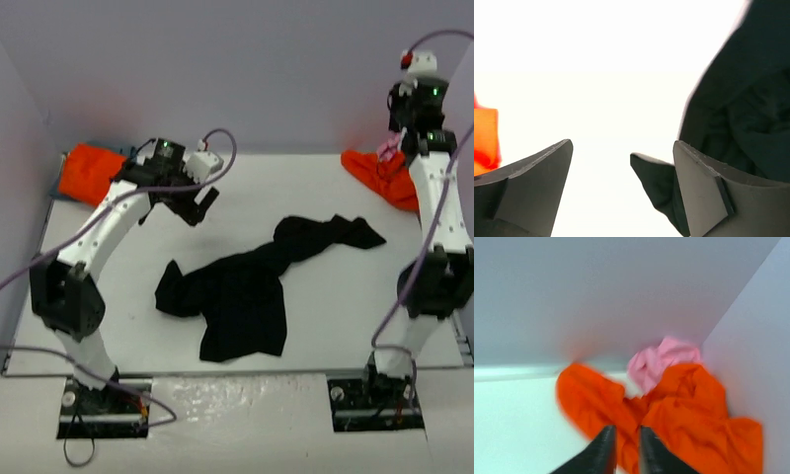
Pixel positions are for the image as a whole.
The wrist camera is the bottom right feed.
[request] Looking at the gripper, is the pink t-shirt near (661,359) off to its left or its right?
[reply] Right, no doubt.
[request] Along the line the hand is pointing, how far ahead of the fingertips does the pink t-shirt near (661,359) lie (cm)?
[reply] It's 29.0 cm.
